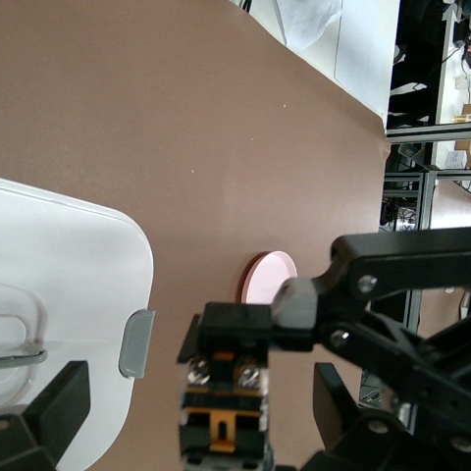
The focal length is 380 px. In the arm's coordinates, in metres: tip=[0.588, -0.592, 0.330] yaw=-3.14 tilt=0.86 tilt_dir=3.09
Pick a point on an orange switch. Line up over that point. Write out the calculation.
Orange switch: pixel (225, 404)
Going straight down, the gripper lands at: (201, 383)
Gap right in the picture: about -0.008 m, ignoring height (the point only appears right of the landing spot because of the viewpoint)
Gap up in the picture: about 0.002 m
Picture right, in the arm's axes = (cos(yaw), sin(yaw)) = (cos(-3.14), sin(-3.14)) = (-1.000, -0.002)
Picture up, in the arm's axes = (-sin(yaw), cos(yaw)) = (0.002, -1.000)
Move = gap right * picture right + gap up * picture up = -0.008 * (-1.000, -0.002) + 0.002 * (0.002, -1.000) = (0.008, -0.002) m
Target = tip + move = (0.588, -0.592) + (0.008, -0.002) = (0.596, -0.594) m
Length of the move = sqrt(0.008^2 + (-0.002)^2) = 0.008 m
Lined up before the move (within 0.02 m)? 0.008 < 0.02, so yes
